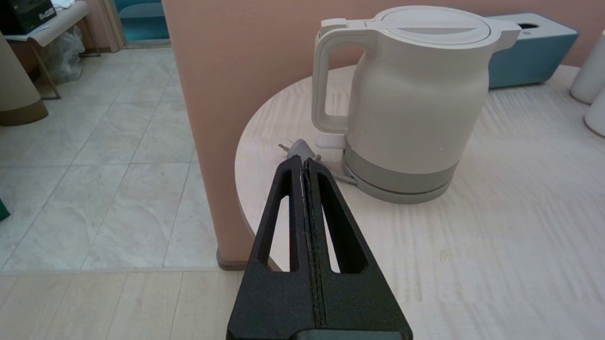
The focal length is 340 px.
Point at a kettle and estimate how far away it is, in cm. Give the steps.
Position in the image: (407, 97)
Endpoints: (312, 82), (478, 117)
Size in the image = √((478 - 312)² + (117 - 82)²) = 170 px
Physical size ≈ 17.8 cm
Depth = focal length · physical size / size in the image = 340 · 17.8 / 170 = 35.6 cm
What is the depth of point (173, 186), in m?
1.529
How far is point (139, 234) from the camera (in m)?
1.335
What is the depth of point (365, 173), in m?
0.408
